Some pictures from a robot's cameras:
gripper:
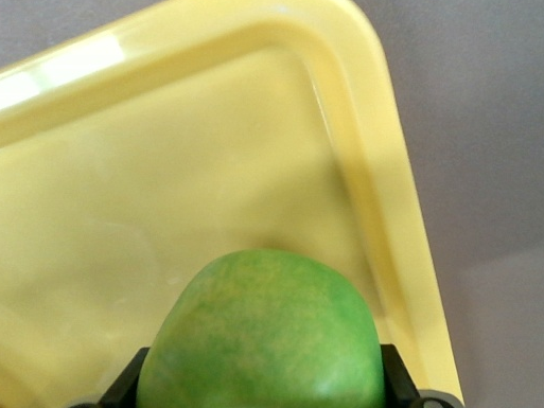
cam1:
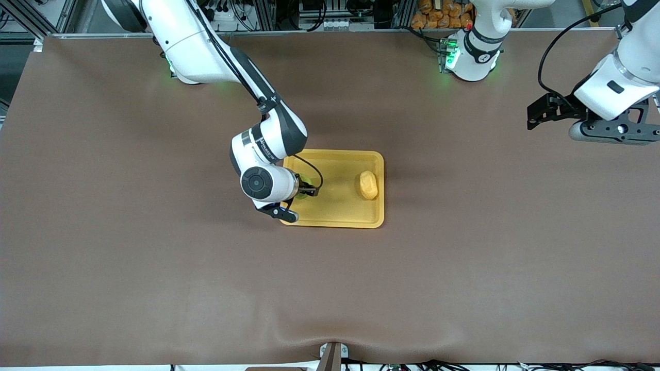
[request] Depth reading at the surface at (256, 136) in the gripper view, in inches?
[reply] ~6.4 inches
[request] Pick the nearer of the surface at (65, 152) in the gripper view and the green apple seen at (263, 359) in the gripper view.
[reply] The green apple seen at (263, 359) in the gripper view
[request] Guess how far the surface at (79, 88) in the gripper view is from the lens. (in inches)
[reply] ~5.8 inches
